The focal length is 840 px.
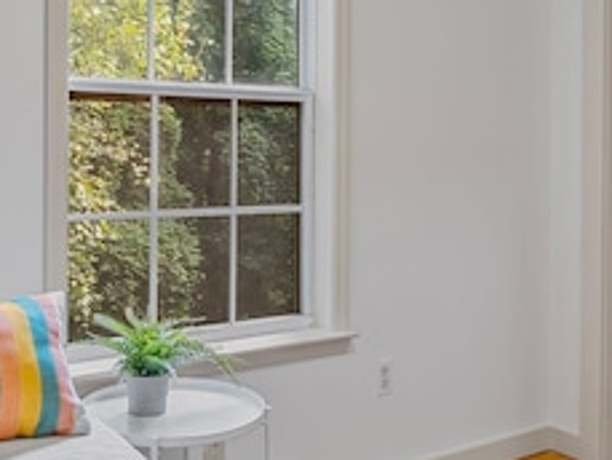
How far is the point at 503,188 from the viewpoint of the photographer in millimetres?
3462

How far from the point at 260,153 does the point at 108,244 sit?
0.64m

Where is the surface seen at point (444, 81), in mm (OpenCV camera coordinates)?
(524, -570, 3207)

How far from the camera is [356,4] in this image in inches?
115

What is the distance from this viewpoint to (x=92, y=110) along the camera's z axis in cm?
246

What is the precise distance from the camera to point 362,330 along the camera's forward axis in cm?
304

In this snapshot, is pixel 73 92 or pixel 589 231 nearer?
pixel 73 92

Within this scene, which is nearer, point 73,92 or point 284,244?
point 73,92

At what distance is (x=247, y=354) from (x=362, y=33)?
3.85 feet

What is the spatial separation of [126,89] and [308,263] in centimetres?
92

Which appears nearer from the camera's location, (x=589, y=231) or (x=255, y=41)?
(x=255, y=41)

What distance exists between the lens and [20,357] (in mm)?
1776

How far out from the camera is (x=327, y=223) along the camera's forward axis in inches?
116

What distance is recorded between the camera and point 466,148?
331 centimetres

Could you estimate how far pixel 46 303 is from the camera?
1.92 m

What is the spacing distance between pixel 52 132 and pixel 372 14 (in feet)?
4.16

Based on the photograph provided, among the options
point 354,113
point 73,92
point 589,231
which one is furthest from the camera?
point 589,231

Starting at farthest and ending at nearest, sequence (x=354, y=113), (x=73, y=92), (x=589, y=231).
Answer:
(x=589, y=231) > (x=354, y=113) > (x=73, y=92)

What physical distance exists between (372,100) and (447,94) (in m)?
0.39

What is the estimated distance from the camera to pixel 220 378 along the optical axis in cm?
268

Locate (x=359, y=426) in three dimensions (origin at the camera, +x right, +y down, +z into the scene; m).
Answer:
(0.18, 0.68, 3.06)

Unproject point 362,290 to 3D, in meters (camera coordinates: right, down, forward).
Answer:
(0.19, 0.21, 3.03)

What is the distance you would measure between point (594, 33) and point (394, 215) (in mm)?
1146
